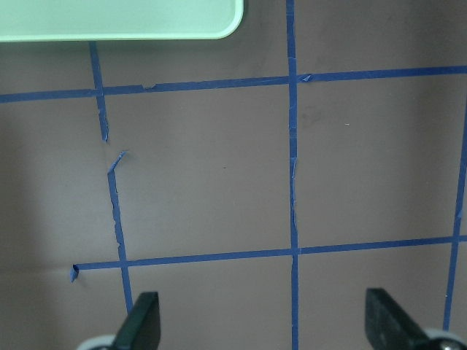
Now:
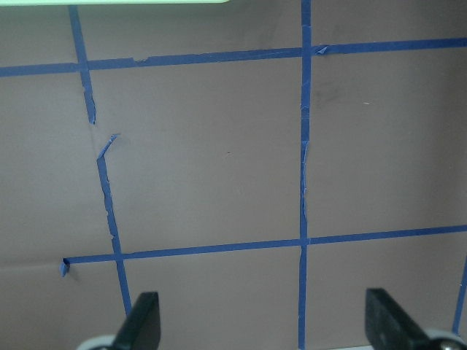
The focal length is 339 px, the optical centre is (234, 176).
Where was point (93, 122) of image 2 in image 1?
[105, 140]
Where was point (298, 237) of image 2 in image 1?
[289, 247]
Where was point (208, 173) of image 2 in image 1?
[206, 186]
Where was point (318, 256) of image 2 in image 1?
[309, 265]
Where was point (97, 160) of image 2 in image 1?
[108, 173]
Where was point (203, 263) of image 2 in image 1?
[202, 271]
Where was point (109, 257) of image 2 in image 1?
[114, 264]
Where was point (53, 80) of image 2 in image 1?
[73, 103]
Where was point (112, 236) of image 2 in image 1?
[118, 244]
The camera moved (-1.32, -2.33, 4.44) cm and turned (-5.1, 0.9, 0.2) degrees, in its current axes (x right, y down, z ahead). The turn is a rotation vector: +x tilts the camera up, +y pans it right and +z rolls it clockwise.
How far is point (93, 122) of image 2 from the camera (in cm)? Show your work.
Match in image 1: (105, 140)
Lens distortion: small
With the camera's turn undone = (105, 140) rotated by (5.1, -0.9, -0.2) degrees = (97, 109)
Shift in y = 109 - 122 = -13 px
Pixels from centre = 109 - 176 = -67 px
Depth = (focal length * move down - pixels from centre * move ahead) / shift = (339 * (-2.33) - (-67) * 4.44) / (-13) = (-789.87 - (-297.48)) / (-13) = -492.39 / (-13) = 37.9 cm
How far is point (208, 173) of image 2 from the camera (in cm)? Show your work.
Match in image 1: (206, 186)
Lens distortion: small
With the camera's turn undone = (206, 186) rotated by (5.1, -0.9, -0.2) degrees = (201, 156)
Shift in y = 156 - 173 = -17 px
Pixels from centre = 156 - 176 = -20 px
Depth = (focal length * move down - pixels from centre * move ahead) / shift = (339 * (-2.33) - (-20) * 4.44) / (-17) = (-789.87 - (-88.8)) / (-17) = -701.07 / (-17) = 41.2 cm
